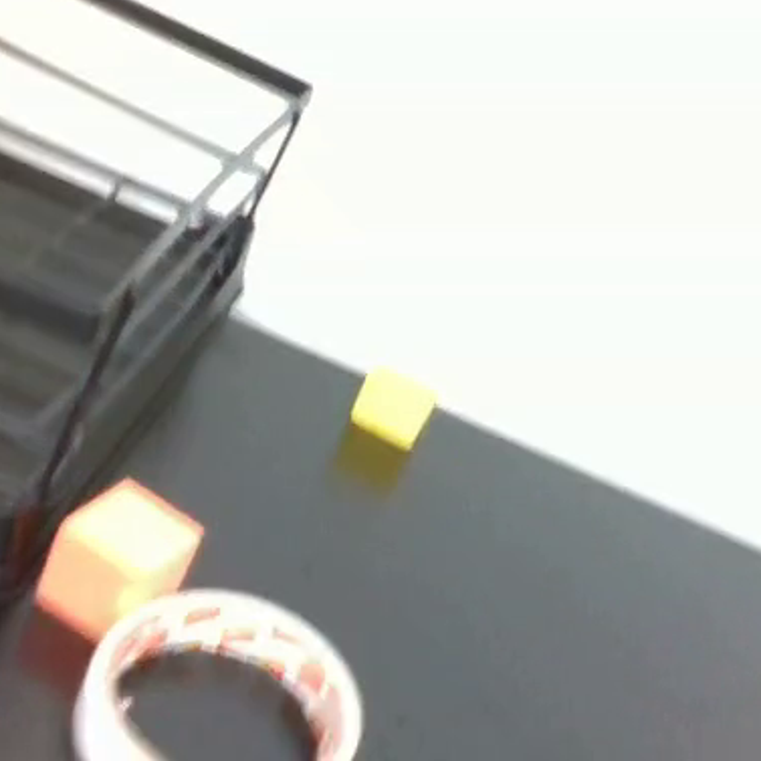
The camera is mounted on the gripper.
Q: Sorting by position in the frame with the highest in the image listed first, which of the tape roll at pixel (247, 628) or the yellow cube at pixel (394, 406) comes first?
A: the yellow cube
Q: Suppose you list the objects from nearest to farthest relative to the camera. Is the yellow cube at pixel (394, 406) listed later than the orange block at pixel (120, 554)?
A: yes
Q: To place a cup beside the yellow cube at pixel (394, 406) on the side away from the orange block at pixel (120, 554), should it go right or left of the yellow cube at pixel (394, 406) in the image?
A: right
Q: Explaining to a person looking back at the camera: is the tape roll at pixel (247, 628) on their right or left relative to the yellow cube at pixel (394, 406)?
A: right
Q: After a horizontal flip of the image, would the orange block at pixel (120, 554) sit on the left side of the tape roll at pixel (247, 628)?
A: no
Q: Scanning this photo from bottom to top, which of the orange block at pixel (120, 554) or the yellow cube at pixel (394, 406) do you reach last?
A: the yellow cube
